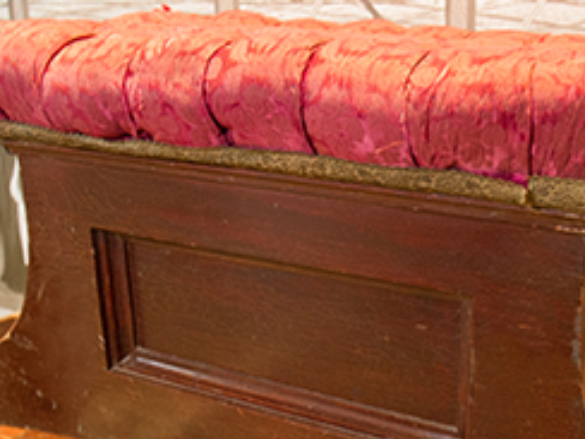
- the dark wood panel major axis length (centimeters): 28.3
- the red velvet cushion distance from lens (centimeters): 76.7
